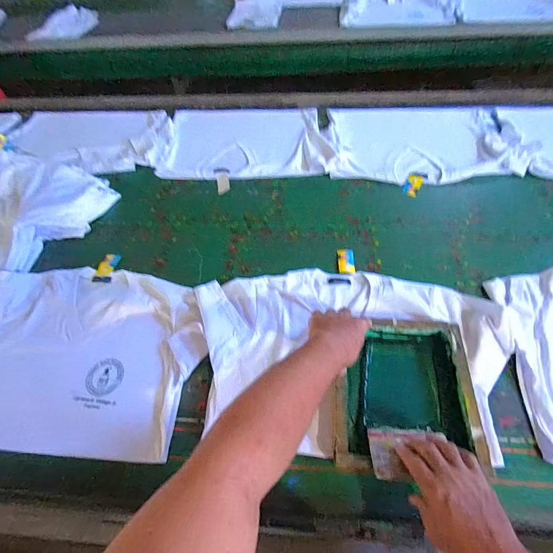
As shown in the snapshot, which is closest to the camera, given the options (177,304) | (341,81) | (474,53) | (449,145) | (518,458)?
(518,458)

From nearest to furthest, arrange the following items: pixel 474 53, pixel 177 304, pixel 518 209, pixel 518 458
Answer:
pixel 518 458 < pixel 177 304 < pixel 518 209 < pixel 474 53

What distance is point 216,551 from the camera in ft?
0.79

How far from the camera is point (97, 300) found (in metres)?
0.76

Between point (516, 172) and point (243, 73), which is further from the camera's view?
point (243, 73)

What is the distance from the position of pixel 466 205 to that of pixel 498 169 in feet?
0.57

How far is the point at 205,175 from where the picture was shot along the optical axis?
0.97 meters

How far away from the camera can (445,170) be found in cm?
92.3

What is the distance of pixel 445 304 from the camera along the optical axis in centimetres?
69.2

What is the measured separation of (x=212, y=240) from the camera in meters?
0.84

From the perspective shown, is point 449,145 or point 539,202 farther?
point 449,145

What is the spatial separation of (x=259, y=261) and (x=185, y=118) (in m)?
0.69

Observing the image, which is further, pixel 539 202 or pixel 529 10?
pixel 529 10

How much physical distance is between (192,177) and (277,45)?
40.34 inches

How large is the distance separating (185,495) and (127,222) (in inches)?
30.82

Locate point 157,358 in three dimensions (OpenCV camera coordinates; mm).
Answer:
(-243, 167, 662)

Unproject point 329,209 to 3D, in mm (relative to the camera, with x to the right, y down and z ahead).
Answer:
(143, -180, 869)

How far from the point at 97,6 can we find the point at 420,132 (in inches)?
73.34

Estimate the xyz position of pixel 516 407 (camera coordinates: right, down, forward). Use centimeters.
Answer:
(43.2, 23.4, 57.9)

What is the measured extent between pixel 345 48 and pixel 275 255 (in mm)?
1322

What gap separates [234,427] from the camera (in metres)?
0.32

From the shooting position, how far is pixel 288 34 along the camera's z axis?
1.53m

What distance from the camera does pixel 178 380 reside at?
63.2 cm
